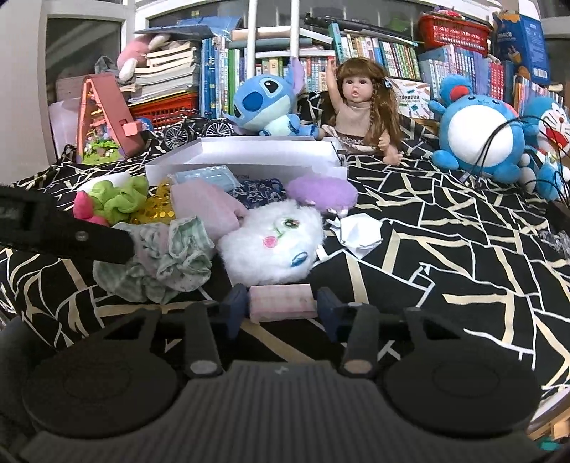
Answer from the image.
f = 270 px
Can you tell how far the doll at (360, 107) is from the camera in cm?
Depth: 49.5cm.
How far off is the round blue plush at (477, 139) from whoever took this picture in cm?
Looks like 38.5cm.
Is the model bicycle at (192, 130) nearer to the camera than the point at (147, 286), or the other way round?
I'd say the point at (147, 286).
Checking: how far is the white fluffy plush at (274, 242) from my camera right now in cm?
Maybe 17.6cm.
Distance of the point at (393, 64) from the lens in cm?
Maybe 55.7cm.
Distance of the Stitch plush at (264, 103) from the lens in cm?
It's about 50.2cm away.
